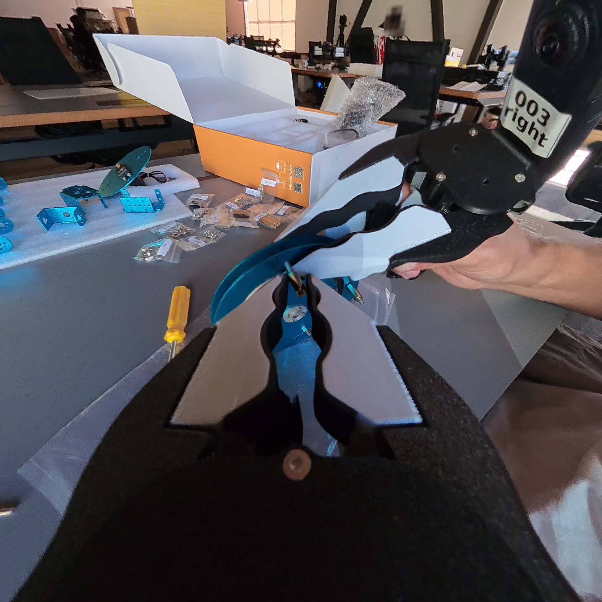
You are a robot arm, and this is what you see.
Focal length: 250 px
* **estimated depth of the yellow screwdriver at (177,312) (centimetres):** 25.2
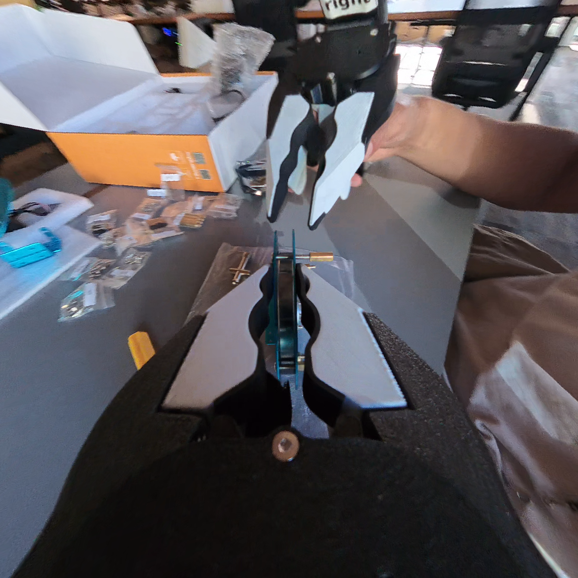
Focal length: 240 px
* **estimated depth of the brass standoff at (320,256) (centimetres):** 28.4
